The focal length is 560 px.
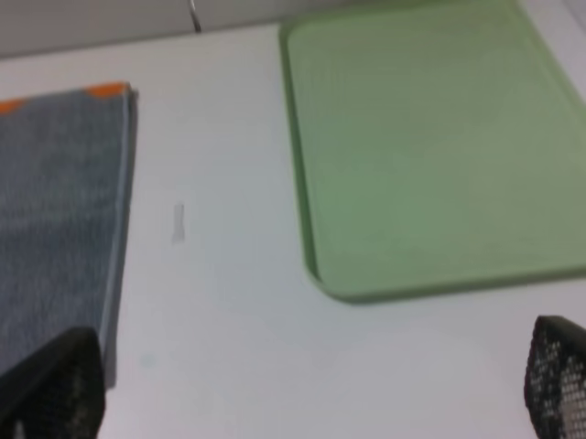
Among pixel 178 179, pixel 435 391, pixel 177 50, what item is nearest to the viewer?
pixel 435 391

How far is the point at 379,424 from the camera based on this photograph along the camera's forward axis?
35.9cm

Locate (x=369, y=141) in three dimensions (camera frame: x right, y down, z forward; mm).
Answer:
(69, -73, 515)

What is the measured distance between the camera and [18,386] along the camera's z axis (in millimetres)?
82

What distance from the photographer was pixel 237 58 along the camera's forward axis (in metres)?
0.608

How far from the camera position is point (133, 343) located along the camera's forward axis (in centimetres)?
40.8

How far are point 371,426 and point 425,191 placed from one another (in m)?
0.203

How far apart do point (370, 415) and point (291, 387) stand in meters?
0.055

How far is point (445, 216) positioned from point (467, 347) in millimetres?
114

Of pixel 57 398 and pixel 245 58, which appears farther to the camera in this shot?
pixel 245 58

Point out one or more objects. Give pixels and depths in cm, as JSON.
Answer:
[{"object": "towel", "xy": [56, 219], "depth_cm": 47.7}, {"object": "tray", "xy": [430, 155], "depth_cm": 49.7}]

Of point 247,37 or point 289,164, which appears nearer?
point 289,164

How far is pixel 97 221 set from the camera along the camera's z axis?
470 millimetres

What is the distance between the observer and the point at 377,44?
60.2cm

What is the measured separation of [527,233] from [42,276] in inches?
15.01

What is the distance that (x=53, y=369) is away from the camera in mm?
89

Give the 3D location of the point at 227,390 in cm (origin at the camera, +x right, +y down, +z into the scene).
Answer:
(-4.6, 11.6, 38.1)

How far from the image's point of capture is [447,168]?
1.594 feet
